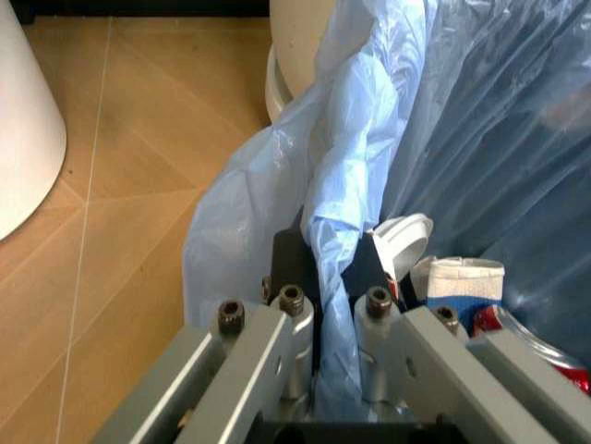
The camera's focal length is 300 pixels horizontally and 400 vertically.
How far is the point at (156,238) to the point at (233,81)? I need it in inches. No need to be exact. around 14 in
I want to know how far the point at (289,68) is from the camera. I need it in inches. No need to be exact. around 19 in
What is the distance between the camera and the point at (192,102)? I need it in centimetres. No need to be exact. around 66 cm
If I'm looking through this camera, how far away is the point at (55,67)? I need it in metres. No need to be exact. around 0.64 m
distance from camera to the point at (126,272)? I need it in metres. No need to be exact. around 0.48 m
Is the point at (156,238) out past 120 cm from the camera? no
